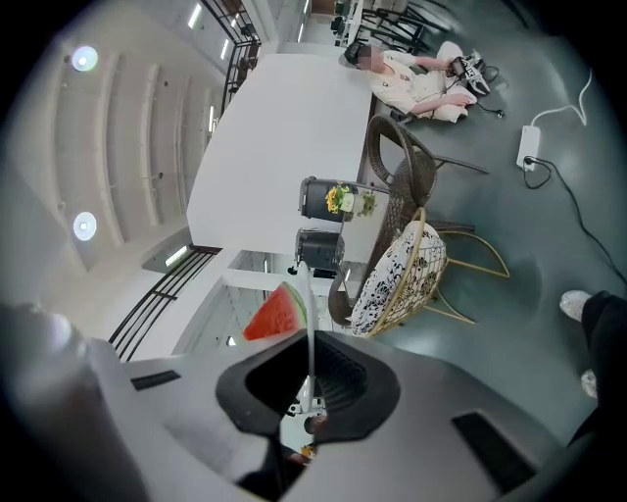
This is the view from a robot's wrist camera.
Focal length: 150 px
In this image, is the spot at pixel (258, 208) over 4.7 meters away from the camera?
no
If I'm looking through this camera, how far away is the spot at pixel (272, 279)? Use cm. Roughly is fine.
about 231 centimeters
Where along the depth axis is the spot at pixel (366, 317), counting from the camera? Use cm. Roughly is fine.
about 33 centimeters
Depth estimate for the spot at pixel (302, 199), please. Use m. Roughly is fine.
about 1.88 meters
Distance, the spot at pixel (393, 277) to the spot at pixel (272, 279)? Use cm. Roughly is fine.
about 220 centimeters
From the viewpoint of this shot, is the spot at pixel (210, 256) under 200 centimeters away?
no
